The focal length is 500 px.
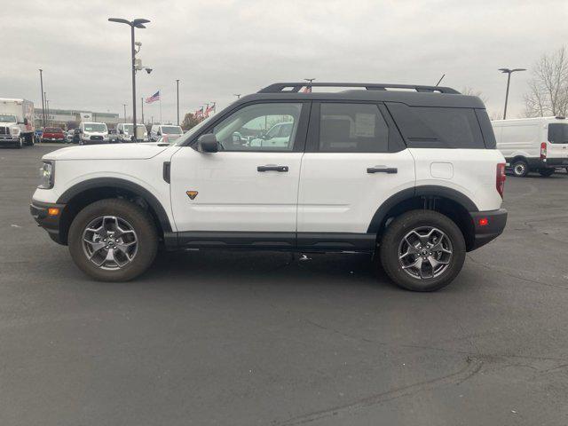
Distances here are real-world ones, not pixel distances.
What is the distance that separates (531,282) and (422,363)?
2.54 metres

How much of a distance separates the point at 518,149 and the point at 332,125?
1751cm

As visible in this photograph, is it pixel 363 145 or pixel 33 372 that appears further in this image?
pixel 363 145

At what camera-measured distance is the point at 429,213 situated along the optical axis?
4.79 meters

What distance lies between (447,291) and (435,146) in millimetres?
1433

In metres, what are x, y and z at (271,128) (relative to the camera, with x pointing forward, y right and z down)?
(4.79, -0.12, -0.81)

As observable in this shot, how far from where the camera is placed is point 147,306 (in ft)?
14.0

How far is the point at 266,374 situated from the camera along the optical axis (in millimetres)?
3145

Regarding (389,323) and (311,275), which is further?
(311,275)

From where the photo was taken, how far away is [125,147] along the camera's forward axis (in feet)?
16.0

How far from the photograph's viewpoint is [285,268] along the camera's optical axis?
559cm

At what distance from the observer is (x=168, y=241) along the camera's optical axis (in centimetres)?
477

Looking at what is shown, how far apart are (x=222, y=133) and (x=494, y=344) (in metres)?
2.95

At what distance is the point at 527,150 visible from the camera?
19438mm

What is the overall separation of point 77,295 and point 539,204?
1067cm

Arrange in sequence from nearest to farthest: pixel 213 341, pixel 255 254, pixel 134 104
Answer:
pixel 213 341 → pixel 255 254 → pixel 134 104

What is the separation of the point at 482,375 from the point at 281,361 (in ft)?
4.23

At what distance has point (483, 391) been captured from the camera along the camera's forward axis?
9.78 feet

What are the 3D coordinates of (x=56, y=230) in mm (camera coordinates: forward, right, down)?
(4809, -2196, 167)

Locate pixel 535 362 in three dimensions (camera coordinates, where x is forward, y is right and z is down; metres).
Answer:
(3.37, 1.70, 1.01)

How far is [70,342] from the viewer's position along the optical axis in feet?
11.6

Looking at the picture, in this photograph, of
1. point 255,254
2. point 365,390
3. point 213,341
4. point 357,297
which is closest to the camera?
point 365,390

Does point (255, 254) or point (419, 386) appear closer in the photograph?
point (419, 386)
